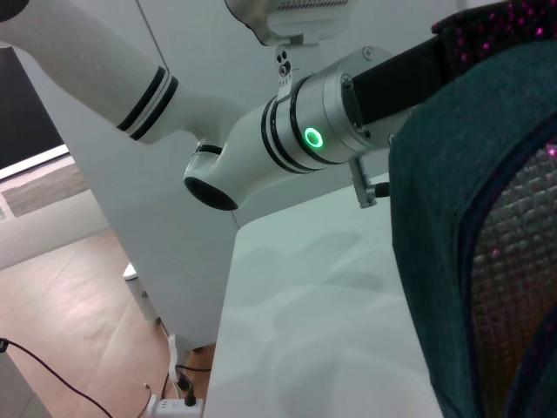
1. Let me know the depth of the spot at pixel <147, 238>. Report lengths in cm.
approx. 165.7 cm
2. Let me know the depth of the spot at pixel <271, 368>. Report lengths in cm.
approx. 40.6 cm
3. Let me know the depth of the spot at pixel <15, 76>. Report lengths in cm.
approx. 427.2 cm
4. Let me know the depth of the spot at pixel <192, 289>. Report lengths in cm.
approx. 172.7 cm
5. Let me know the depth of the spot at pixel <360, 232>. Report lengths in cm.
approx. 57.5 cm
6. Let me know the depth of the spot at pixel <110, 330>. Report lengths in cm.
approx. 238.7 cm
